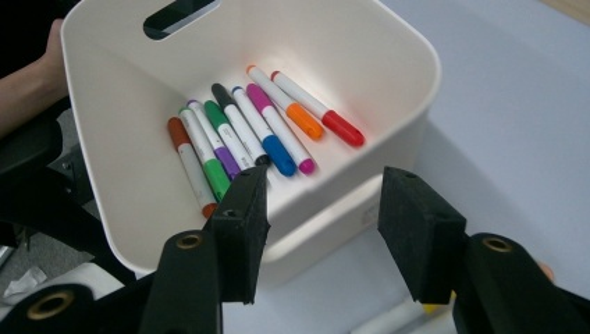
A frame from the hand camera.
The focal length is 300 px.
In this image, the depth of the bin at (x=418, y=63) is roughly 15.7cm.
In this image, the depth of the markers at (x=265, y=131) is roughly 30.3cm.
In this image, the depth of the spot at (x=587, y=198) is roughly 23.1cm.
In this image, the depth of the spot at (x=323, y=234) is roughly 19.4cm.
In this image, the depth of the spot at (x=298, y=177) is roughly 28.9cm.
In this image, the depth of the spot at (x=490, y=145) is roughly 26.6cm.
